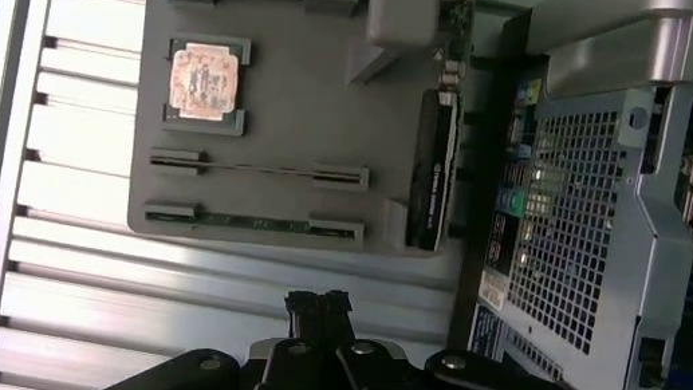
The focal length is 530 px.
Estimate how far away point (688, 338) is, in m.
0.36
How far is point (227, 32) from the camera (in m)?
0.36
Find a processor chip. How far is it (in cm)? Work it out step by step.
Position in the image: (204, 77)
Edge pixels: (200, 118), (207, 45)
Span in pixels = sqrt((207 - 200)^2 + (118 - 45)^2) = 73 px
Actual span: about 4.8 cm
Depth = focal length * actual span / span in pixels = 530 * 4.8 / 73 = 34.8 cm
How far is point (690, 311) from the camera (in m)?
0.36
